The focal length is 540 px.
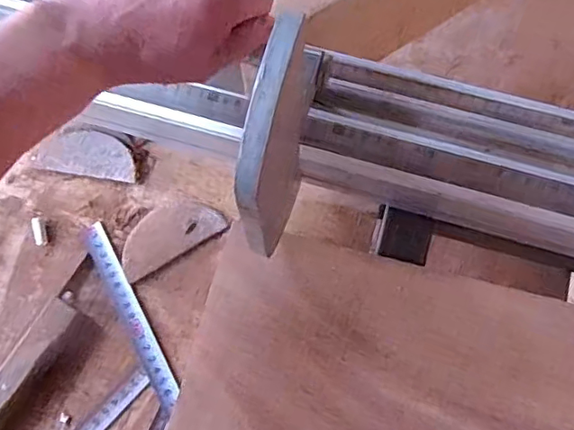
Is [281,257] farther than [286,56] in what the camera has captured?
Yes

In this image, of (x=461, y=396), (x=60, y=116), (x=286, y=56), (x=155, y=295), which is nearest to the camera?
(x=286, y=56)

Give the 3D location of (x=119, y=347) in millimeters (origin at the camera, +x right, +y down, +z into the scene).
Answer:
(-138, 110, 449)

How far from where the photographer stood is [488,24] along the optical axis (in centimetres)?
142.4

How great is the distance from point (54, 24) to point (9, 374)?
0.278m

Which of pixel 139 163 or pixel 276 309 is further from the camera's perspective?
pixel 139 163

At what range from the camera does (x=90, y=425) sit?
1.413ft

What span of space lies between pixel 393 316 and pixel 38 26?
0.300 meters

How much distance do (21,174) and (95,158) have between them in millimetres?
69

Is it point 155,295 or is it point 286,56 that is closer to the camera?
point 286,56

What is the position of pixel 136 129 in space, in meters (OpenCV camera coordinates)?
(-0.141, -0.081, 0.511)

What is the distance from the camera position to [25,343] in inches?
16.92

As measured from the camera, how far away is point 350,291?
41.5cm

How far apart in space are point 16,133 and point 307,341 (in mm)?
244

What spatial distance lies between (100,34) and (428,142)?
0.765ft

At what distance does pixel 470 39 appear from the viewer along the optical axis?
1.394 metres

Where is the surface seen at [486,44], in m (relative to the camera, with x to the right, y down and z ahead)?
(0.507, -0.434, 1.386)

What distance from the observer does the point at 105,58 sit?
11.93 inches

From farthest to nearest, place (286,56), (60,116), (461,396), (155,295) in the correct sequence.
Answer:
(155,295) > (461,396) > (60,116) > (286,56)

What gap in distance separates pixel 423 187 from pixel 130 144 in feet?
0.880

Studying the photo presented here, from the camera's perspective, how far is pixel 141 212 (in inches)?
18.99

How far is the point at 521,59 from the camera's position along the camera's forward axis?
4.467ft

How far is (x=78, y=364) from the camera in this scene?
0.448m
